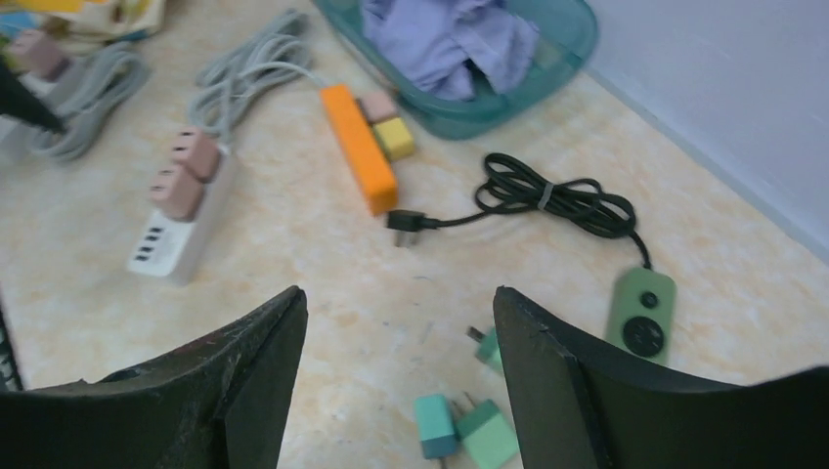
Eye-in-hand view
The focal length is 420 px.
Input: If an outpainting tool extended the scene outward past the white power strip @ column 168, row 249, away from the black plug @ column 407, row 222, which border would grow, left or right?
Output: left
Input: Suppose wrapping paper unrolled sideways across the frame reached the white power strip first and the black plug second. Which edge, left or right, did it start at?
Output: left
